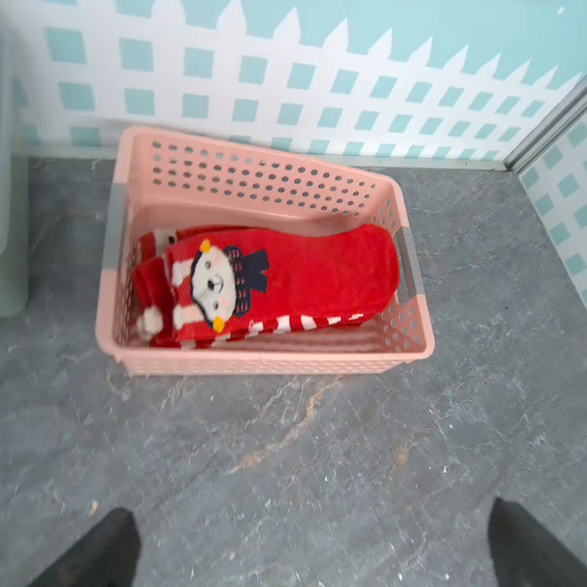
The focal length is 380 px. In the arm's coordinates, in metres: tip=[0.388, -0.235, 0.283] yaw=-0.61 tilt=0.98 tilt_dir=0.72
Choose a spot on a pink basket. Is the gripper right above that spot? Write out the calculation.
Pink basket: pixel (188, 181)
Spot straight below the gripper: (206, 527)
Gap right in the image ≈ -0.058 m
Gap up in the image ≈ 0.311 m
Image right, in the arm's axes = (cos(yaw), sin(yaw)) = (cos(-0.61), sin(-0.61)) = (0.820, -0.573)
Image up, in the arm's axes = (-sin(yaw), cos(yaw)) = (0.573, 0.820)
Move = gap right * image right + gap up * image up = -0.058 * (0.820, -0.573) + 0.311 * (0.573, 0.820) = (0.131, 0.288) m
Goal = tip + move = (0.388, -0.235) + (0.131, 0.288) = (0.519, 0.053) m
Distance to move = sqrt(0.131^2 + 0.288^2) = 0.316 m
Lined up (within 0.02 m)? 0.316 >= 0.02, so no
